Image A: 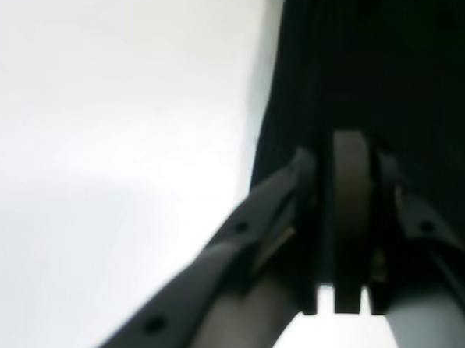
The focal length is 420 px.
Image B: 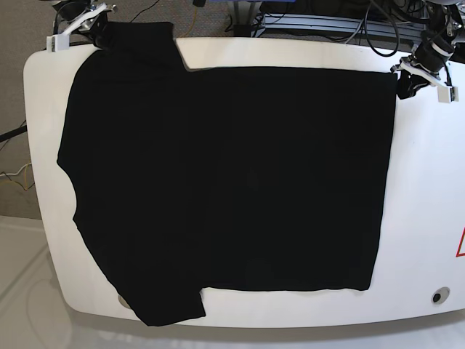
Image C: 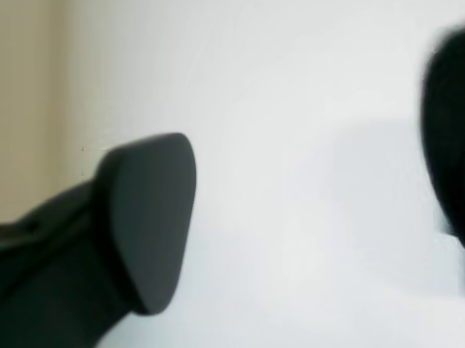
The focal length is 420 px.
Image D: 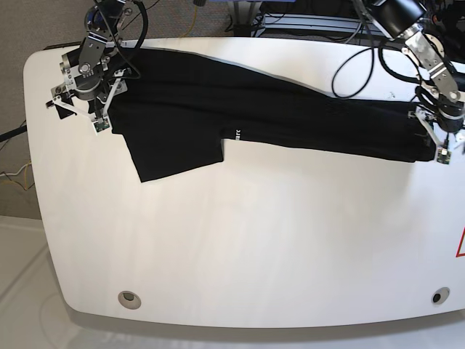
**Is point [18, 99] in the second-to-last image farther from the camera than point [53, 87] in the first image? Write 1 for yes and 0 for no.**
1

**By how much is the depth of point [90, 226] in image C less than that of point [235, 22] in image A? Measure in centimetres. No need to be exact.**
9 cm

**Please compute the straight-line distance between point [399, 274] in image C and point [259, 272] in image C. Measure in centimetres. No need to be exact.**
11 cm

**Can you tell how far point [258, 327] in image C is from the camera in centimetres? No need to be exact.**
29 cm

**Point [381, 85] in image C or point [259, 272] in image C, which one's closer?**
point [381, 85] in image C

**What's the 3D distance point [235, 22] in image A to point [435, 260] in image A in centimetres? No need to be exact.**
13 cm

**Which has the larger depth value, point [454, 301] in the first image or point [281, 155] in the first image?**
point [281, 155] in the first image

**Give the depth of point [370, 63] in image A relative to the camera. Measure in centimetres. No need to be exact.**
17 cm

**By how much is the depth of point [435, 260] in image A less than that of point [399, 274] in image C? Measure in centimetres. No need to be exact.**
14 cm

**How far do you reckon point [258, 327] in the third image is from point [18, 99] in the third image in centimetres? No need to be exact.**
36 cm

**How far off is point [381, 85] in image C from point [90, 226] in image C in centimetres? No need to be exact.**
18 cm

